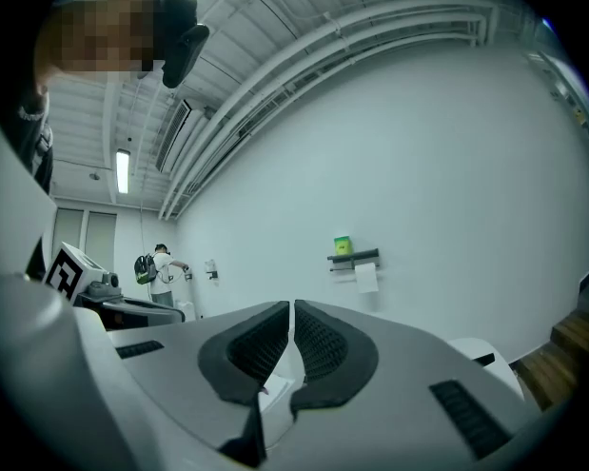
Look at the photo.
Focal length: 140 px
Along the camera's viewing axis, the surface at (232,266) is 156.3 cm out.
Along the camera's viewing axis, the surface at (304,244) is 105.1 cm out.
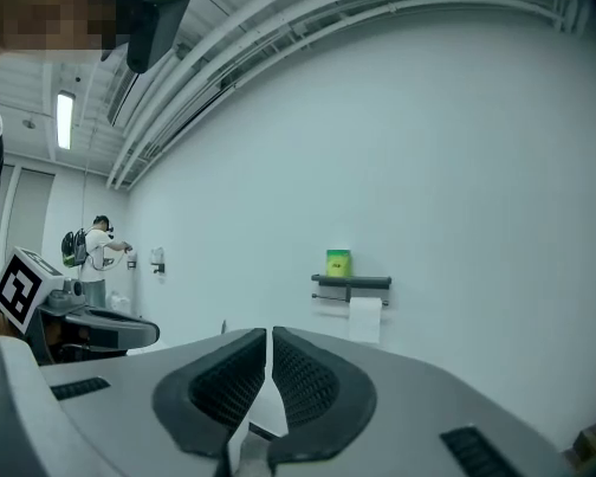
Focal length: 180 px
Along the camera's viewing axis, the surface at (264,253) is 92.8 cm out.
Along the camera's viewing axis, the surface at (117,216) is 240.2 cm out.
